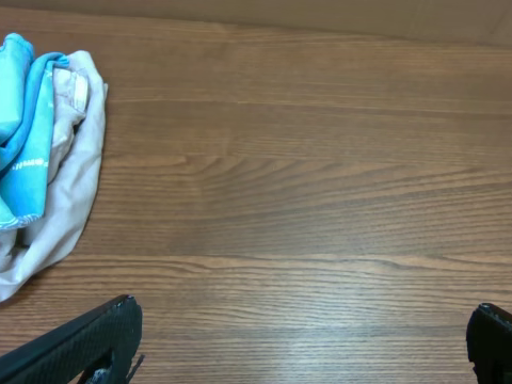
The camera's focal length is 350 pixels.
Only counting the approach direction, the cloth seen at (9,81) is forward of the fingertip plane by 10.4 inches.
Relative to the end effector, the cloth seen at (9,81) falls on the left.
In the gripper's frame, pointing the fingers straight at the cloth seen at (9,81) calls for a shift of 11.0 inches to the left and 1.0 inches up.
